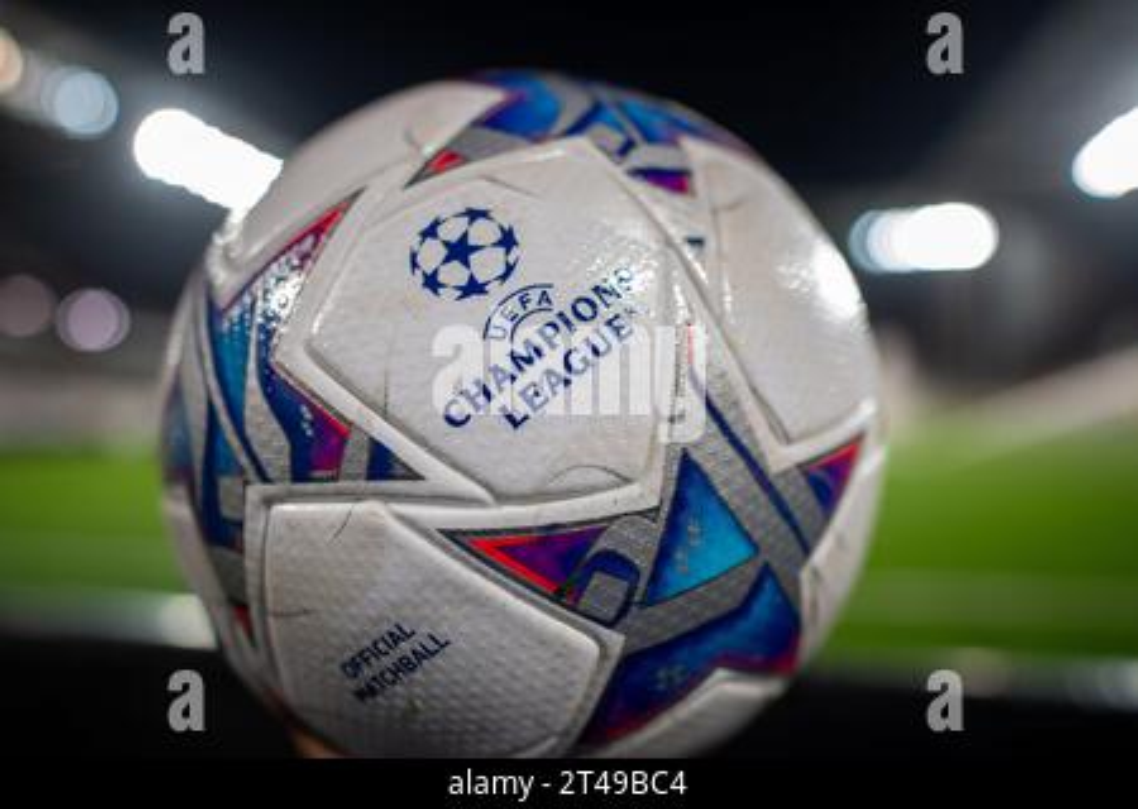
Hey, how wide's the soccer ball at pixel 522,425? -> Around 22.0 cm.
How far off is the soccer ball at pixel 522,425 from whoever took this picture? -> Around 45.7 cm.
